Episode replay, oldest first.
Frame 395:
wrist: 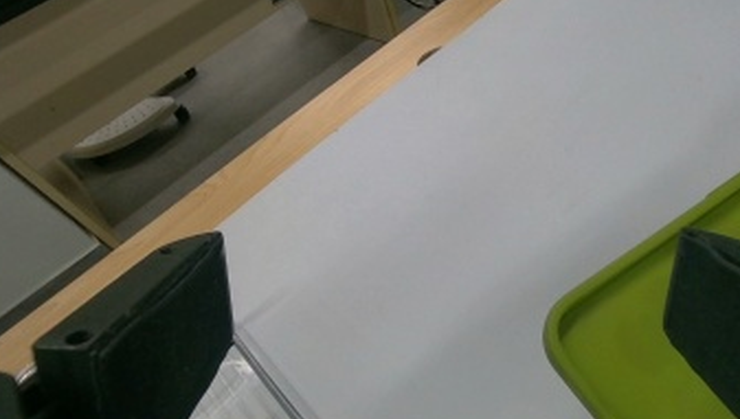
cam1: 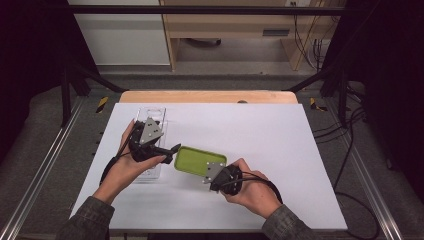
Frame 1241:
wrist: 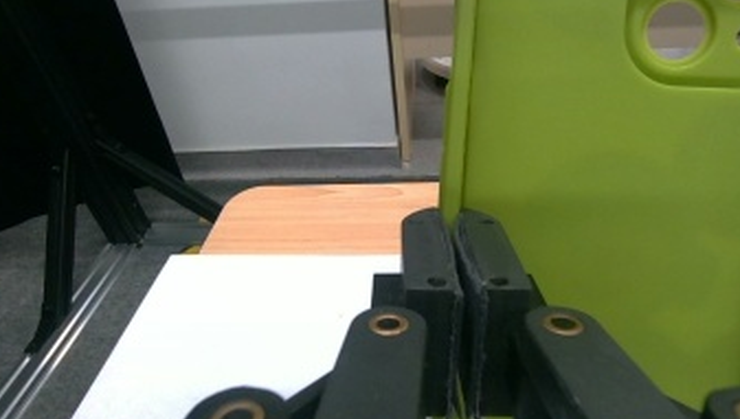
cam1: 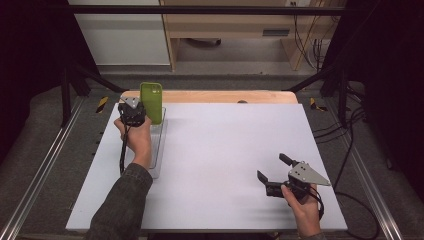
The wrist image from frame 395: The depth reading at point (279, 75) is 6 ft.
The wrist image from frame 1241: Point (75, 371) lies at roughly 3 ft from the camera.
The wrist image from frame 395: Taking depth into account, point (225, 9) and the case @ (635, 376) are 5 ft apart.
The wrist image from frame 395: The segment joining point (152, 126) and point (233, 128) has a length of 1 ft.
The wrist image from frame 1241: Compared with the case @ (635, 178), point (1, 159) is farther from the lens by 3 ft.
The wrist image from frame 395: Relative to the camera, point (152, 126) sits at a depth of 6 ft.
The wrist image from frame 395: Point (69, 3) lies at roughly 4 ft from the camera.
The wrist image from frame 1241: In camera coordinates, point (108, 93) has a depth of 4 ft.
